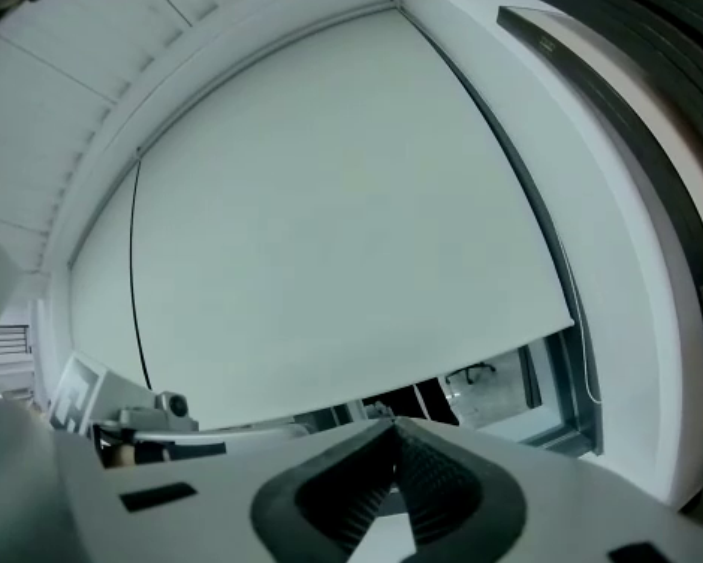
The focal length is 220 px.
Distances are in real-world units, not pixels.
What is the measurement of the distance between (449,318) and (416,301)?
0.101 m

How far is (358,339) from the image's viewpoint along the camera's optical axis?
60.6cm

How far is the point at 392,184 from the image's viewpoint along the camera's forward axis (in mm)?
654

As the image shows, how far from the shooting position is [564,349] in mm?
555

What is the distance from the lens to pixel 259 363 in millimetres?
659

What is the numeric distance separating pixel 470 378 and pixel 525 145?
9.499ft

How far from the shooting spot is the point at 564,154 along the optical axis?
0.387 m

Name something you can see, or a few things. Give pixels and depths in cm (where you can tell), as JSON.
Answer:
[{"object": "thin cord", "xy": [585, 367]}, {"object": "black cord", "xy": [130, 276]}, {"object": "blind", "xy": [332, 229], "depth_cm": 66.8}]

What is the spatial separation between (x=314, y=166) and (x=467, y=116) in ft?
1.781

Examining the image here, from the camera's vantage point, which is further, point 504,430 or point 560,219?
point 504,430

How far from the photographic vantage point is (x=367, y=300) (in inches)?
24.25

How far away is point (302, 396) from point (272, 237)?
487 mm

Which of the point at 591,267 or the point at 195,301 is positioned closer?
the point at 591,267

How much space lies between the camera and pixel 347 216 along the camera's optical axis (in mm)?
667

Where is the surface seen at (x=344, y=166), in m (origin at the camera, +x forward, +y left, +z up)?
(0.696, 0.029, 0.363)

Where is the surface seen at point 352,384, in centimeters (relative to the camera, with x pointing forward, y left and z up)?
(59.3, 0.4, -28.5)

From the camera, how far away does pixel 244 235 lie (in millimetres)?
728
